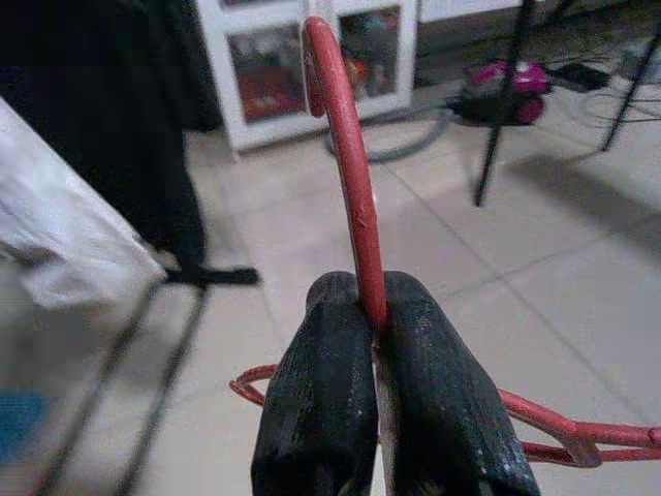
(1) Depth-wise, the spot at pixel x=347, y=352 or the spot at pixel x=583, y=343: which comes first? Format: JSON
Solution: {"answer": "spot at pixel x=347, y=352"}
(2) Work out how far the spot at pixel x=506, y=285 is from the camera's viewpoint. (Unit: cm) Format: JSON
Solution: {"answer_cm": 97.1}
(3) What distance separates the spot at pixel x=583, y=328 from the camera in cm? Format: JSON
Solution: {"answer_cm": 88.5}
